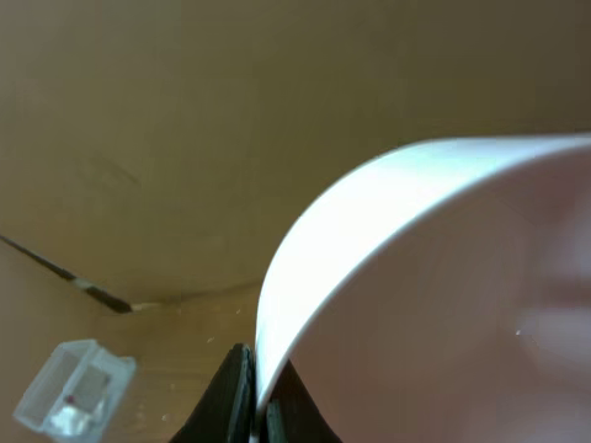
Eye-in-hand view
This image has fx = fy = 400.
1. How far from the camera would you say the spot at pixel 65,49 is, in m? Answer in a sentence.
The spot at pixel 65,49 is at a depth of 0.403 metres.
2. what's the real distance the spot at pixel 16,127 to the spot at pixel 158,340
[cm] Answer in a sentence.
The distance from the spot at pixel 16,127 to the spot at pixel 158,340 is 46.5 centimetres.
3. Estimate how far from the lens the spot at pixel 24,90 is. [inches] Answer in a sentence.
Along the camera's viewing axis, the spot at pixel 24,90 is 18.7 inches out.
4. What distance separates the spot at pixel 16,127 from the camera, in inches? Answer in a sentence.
The spot at pixel 16,127 lies at roughly 21.4 inches from the camera.
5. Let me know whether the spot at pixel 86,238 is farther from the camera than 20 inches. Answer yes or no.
Yes
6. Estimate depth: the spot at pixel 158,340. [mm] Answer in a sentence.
In camera coordinates, the spot at pixel 158,340 has a depth of 780 millimetres.
